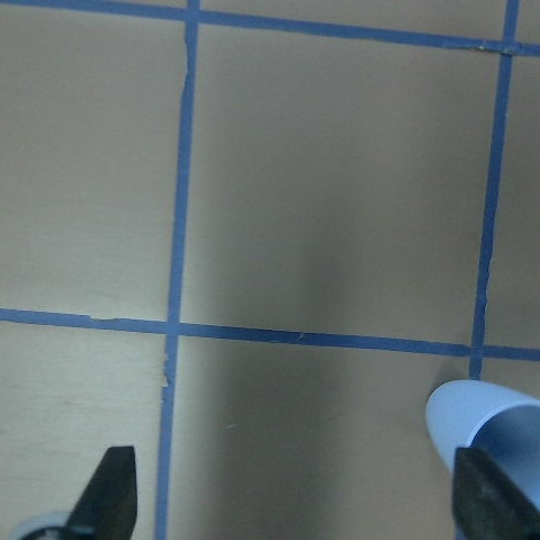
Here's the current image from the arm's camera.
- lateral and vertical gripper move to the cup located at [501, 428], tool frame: 18.0 cm to the right and 9.0 cm down
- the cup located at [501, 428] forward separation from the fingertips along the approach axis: 23.6 cm
